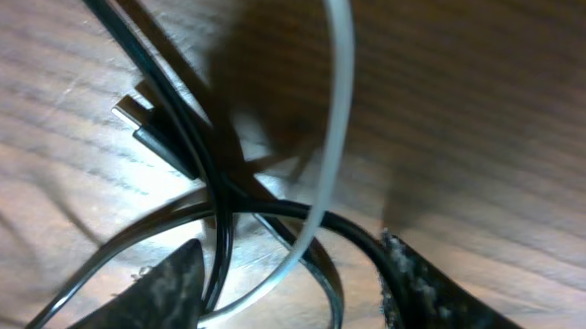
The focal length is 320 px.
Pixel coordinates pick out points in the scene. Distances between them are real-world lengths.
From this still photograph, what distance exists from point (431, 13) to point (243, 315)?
112 millimetres

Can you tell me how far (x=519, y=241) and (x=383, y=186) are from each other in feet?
0.163

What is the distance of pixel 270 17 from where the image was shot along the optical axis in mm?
72

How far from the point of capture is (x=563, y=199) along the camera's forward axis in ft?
0.311

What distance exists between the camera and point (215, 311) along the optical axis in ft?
0.370

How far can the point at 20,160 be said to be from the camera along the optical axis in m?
0.088

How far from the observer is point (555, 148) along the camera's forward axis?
0.286 feet

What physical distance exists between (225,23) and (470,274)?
10.8 cm

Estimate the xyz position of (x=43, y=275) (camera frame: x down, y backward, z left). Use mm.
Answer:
(38, -109, 87)

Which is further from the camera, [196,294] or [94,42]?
[196,294]

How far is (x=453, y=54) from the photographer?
76mm

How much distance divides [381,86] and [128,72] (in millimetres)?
62

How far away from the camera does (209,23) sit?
0.237ft

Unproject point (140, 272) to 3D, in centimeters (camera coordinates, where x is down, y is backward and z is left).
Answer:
(3.7, -10.8, 5.2)

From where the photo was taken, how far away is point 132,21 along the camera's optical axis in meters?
0.072

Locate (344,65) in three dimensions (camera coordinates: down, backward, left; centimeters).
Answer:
(-2.4, -7.7, -1.2)

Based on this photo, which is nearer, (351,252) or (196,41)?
(196,41)

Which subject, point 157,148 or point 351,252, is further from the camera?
point 351,252

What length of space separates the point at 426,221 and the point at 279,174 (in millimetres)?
47

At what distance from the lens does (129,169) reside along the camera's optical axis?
0.295ft

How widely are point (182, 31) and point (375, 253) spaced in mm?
80
